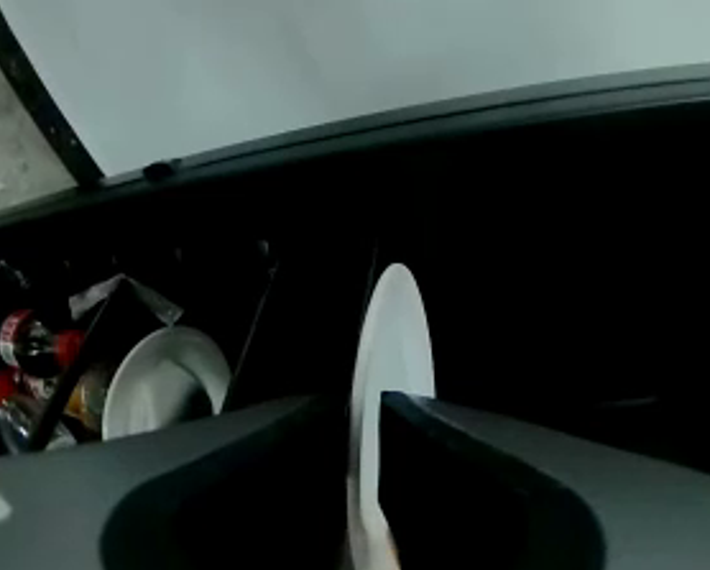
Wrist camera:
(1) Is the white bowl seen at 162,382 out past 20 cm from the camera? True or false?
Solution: True.
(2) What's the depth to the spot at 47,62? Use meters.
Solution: 0.452 m.
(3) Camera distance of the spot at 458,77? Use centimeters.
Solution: 38.8 cm.
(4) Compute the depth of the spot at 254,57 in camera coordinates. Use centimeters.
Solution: 40.8 cm.
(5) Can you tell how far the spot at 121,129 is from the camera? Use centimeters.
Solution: 53.1 cm.
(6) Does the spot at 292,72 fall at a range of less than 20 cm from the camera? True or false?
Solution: False.
